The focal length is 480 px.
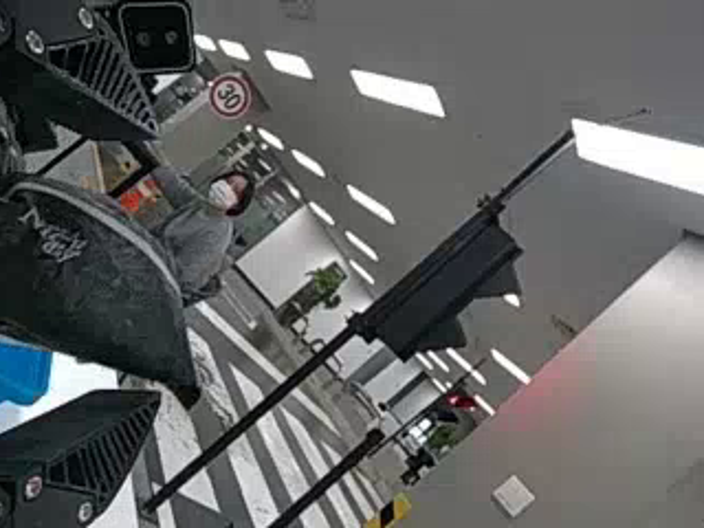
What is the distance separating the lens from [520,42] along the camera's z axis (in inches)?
100.75

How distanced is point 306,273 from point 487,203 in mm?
5521

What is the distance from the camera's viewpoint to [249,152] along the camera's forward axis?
7.258 m

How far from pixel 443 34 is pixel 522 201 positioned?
1338 millimetres

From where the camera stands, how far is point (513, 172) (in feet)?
11.474

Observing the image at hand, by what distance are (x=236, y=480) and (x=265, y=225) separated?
4.827 m

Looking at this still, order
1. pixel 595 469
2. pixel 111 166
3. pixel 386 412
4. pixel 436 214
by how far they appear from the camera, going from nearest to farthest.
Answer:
pixel 595 469
pixel 111 166
pixel 436 214
pixel 386 412

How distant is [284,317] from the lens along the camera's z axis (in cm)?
728.8

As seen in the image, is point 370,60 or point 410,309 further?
point 370,60

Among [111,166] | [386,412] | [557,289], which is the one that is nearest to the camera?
[557,289]

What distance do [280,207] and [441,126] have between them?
3767mm

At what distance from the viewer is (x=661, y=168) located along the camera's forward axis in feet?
7.303

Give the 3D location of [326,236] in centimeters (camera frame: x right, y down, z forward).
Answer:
(-40.5, -42.9, 745.7)

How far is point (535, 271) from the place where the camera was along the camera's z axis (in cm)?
425.2

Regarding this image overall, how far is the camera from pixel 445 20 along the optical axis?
9.762 ft

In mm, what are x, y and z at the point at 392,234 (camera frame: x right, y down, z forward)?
(580, -432, 6987)

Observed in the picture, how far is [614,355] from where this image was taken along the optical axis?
2.197 m

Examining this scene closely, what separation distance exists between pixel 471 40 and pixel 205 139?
480.2 cm

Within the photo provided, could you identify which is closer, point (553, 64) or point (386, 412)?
point (553, 64)

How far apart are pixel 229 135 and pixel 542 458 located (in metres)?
6.083

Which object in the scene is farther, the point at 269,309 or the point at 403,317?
the point at 269,309

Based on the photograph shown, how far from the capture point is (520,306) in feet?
16.871

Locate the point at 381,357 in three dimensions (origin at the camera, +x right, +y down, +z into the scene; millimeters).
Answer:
(447, 1444, 7416)
